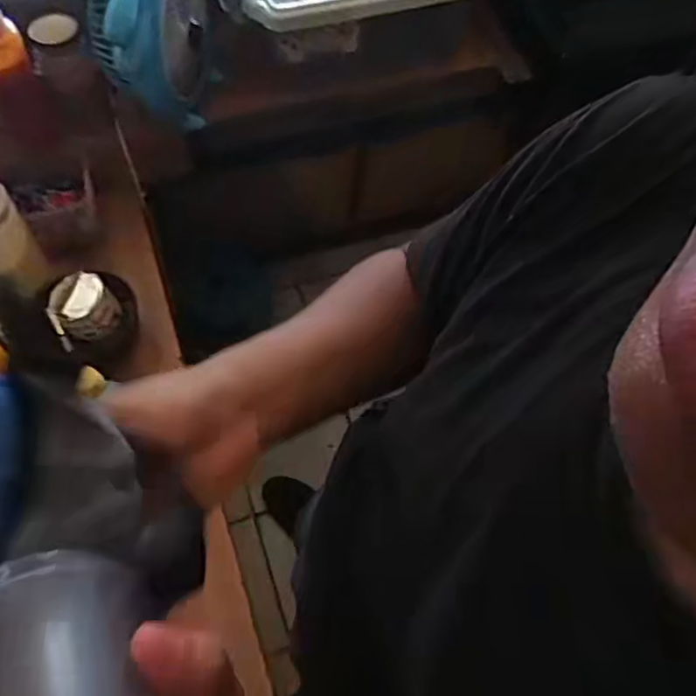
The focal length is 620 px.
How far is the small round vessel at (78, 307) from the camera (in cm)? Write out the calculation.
Opposite edges: (46, 310), (122, 310)
Actual size ~ 10.2 cm
Size in pixels = 122 - 46 = 76 px
Depth = focal length * actual size / size in pixels = 620 * 10.2 / 76 = 83.2 cm
